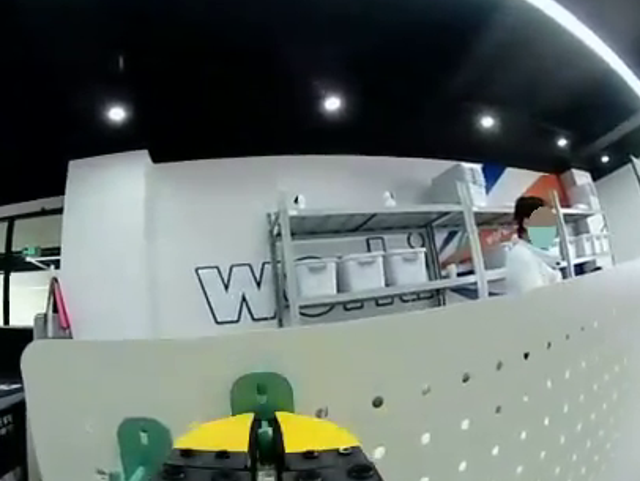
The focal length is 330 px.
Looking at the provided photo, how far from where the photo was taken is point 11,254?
7.773ft

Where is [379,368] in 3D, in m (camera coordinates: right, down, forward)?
(0.028, 0.056, 0.140)

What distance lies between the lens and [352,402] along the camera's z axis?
5.26 inches

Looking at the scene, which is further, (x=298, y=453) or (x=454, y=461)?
(x=454, y=461)

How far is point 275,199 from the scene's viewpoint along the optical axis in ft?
9.098

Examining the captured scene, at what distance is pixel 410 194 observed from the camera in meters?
3.149

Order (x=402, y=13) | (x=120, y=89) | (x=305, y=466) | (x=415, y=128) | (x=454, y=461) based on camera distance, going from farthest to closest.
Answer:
(x=415, y=128)
(x=120, y=89)
(x=402, y=13)
(x=454, y=461)
(x=305, y=466)

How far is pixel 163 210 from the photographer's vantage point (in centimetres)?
249.7

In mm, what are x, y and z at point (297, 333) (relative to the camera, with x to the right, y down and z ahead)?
(-9, 39, 135)

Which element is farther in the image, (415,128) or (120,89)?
(415,128)

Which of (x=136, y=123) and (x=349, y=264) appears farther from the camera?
(x=136, y=123)

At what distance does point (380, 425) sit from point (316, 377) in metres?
0.040

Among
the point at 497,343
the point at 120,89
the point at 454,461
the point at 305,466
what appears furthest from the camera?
the point at 120,89

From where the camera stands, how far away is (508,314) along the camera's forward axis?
6.56 inches

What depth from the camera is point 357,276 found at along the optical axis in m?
2.174

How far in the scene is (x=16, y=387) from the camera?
1.255 meters

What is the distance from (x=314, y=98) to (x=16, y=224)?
3.352m

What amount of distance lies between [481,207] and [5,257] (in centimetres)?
473.3

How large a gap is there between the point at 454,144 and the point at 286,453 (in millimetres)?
3882

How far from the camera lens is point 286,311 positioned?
241.5 centimetres

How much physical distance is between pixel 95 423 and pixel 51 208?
3.660 m

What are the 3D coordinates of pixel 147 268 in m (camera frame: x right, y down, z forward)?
(-1.236, 0.199, 2.164)

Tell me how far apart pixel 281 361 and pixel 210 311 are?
8.042 ft
